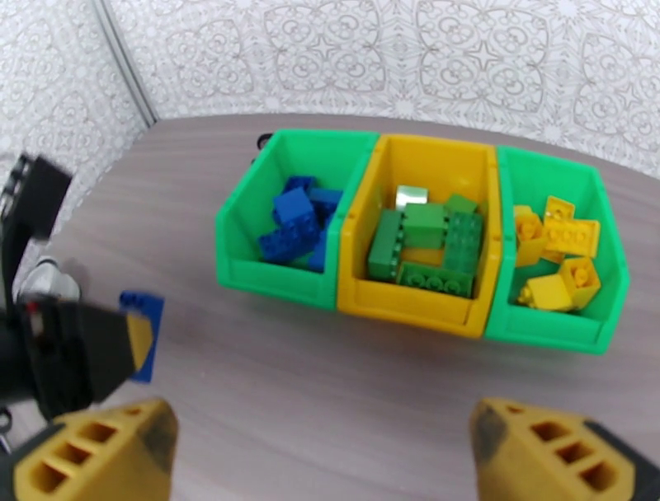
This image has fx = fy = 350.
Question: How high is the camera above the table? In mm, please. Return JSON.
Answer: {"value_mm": 276}

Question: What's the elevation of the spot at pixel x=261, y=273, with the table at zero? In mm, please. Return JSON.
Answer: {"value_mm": 41}

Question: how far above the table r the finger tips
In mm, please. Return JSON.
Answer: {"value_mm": 176}

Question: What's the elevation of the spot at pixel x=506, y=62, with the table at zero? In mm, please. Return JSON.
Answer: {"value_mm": 104}

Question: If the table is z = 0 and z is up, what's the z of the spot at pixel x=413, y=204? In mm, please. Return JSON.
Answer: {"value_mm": 35}

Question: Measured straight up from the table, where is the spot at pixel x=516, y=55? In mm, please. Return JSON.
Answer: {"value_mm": 119}

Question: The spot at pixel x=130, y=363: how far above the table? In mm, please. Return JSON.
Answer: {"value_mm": 126}

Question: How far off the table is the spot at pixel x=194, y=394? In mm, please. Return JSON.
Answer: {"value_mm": 0}

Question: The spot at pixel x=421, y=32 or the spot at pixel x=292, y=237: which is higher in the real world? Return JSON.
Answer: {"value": "spot at pixel x=421, y=32"}

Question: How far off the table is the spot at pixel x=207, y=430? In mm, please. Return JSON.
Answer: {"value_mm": 0}

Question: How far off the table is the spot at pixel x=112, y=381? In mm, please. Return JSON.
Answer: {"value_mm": 133}

